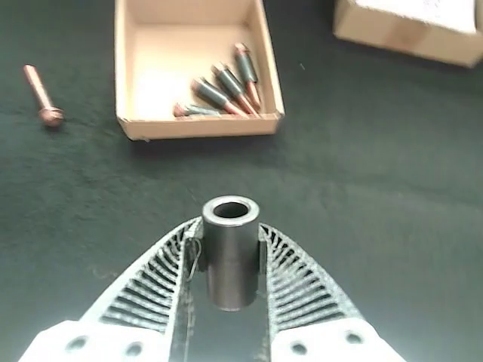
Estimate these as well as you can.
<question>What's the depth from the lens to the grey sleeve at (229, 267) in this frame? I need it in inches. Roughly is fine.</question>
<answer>5 inches</answer>
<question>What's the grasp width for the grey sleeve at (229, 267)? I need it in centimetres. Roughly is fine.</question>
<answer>2 centimetres</answer>
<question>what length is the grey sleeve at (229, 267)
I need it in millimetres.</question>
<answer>43 millimetres</answer>
